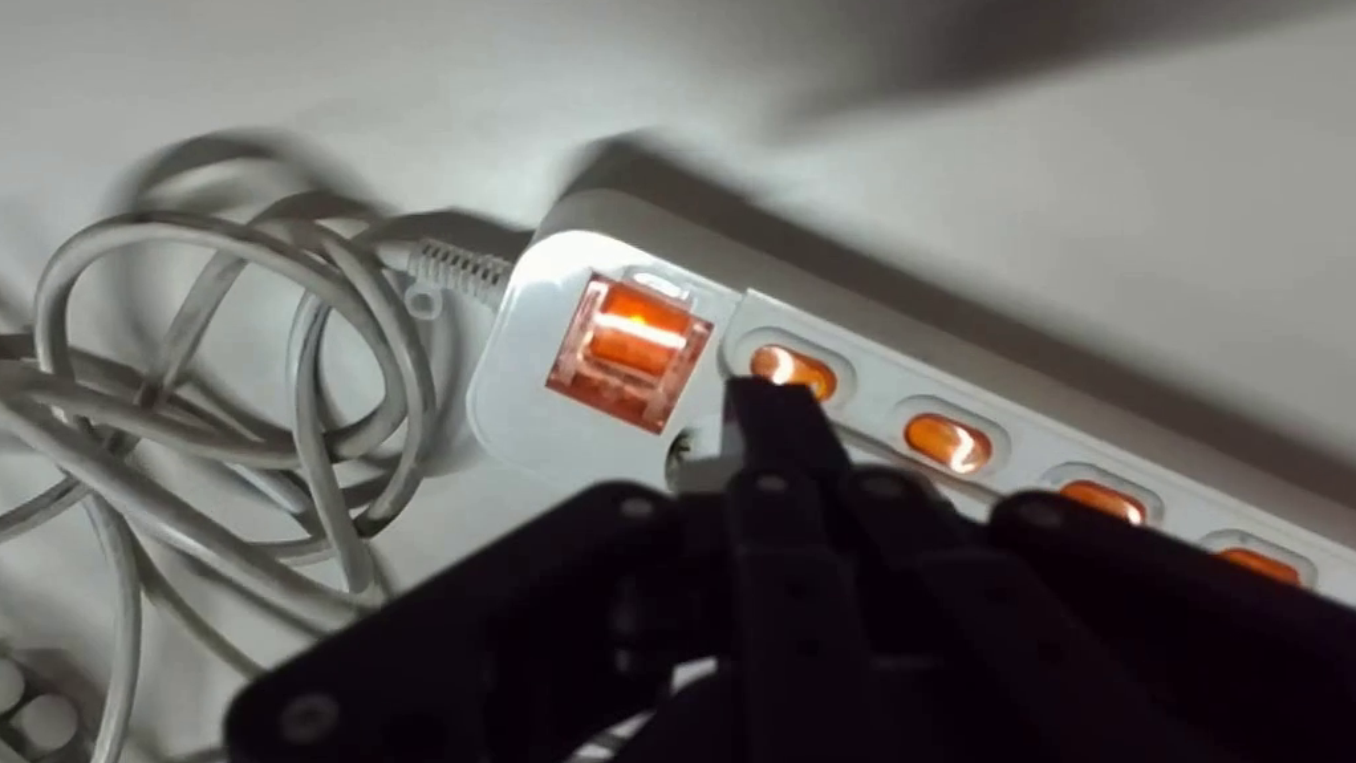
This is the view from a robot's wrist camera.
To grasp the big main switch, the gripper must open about 32 mm.
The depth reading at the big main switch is 241 mm.
